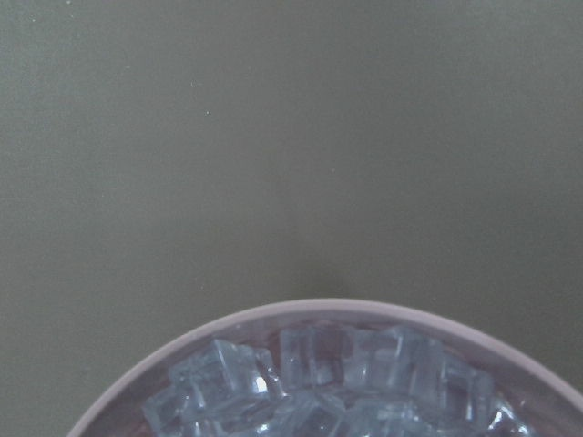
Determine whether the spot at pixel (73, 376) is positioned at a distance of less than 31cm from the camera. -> Yes
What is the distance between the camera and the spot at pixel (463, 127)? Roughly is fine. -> 23cm
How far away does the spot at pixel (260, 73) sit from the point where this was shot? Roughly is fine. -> 25cm
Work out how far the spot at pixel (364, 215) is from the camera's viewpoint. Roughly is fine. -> 23cm
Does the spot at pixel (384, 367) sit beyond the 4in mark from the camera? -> Yes
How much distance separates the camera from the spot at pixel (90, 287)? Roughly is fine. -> 23cm
